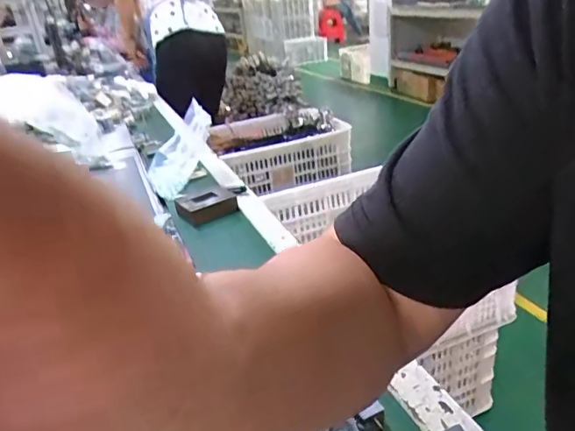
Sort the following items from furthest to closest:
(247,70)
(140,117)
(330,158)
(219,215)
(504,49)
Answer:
(247,70), (330,158), (140,117), (219,215), (504,49)

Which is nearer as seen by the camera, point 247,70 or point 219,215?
point 219,215

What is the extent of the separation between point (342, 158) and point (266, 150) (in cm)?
27.1

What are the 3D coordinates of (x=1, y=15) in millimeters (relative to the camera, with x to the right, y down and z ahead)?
(-1190, -833, 2034)

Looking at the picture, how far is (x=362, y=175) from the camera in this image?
1198 millimetres

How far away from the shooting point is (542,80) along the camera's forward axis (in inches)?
9.27

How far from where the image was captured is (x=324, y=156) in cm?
153.9

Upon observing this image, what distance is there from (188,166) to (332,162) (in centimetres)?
76.2

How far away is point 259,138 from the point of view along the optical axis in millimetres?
1815

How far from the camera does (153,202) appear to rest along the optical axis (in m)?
0.820

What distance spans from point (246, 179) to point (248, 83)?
1.407 meters

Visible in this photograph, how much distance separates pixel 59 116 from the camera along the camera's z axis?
1.044m

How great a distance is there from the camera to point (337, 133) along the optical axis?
1547mm

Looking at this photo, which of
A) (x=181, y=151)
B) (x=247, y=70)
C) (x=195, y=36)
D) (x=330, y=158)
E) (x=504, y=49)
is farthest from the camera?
(x=247, y=70)

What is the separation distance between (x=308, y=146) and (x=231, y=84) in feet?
4.704

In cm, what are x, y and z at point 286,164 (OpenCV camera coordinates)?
(-0.4, -15.7, 149.8)

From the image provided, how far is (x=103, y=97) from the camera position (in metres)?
1.268

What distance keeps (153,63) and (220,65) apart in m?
0.316

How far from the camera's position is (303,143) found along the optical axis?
149.3 centimetres

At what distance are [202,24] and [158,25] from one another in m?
0.220

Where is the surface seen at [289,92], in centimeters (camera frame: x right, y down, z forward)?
(1.2, -66.6, 264.5)

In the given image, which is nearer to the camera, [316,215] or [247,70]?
[316,215]

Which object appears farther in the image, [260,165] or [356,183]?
[260,165]
